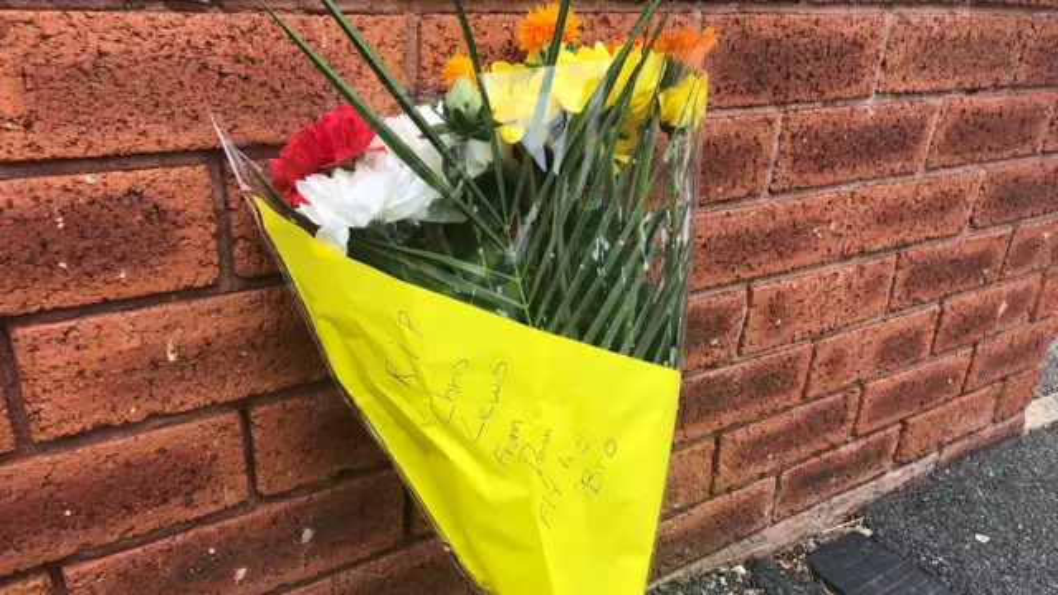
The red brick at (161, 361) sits 64 centimeters from the camera.
